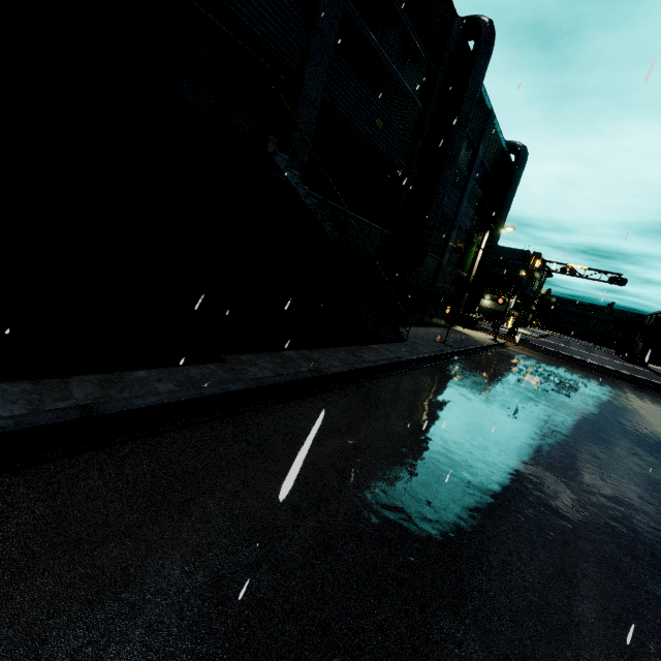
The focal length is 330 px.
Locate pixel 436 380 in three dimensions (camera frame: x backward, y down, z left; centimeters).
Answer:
(-1191, 180, -381)

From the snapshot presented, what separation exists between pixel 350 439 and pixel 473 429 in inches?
153

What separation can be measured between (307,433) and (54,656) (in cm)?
403

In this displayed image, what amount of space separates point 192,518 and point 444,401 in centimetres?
796

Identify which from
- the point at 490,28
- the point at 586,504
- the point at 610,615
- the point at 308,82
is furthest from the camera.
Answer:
the point at 490,28

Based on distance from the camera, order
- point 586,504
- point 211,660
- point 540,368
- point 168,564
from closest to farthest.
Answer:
point 211,660
point 168,564
point 586,504
point 540,368

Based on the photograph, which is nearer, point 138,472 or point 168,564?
point 168,564

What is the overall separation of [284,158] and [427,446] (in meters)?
7.02

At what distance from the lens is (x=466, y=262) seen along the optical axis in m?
28.3

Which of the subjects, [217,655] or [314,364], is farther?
[314,364]

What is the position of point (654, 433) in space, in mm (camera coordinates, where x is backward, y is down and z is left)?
(-12898, 4011, -12636)

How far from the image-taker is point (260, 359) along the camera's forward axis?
832 centimetres

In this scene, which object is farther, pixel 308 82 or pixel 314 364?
pixel 308 82

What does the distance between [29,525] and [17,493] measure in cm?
50

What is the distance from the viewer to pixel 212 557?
3.25 meters

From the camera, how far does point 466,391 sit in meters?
11.5

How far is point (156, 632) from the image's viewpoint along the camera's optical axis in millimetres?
2543

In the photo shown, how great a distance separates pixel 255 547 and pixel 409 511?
7.42ft

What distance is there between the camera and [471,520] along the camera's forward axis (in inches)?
191

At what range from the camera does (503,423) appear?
9297 millimetres

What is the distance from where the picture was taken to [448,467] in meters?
6.15

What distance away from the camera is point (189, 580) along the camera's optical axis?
2.97 m

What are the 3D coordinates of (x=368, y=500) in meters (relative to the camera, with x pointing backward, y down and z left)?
(-4.66, 2.40, -0.53)
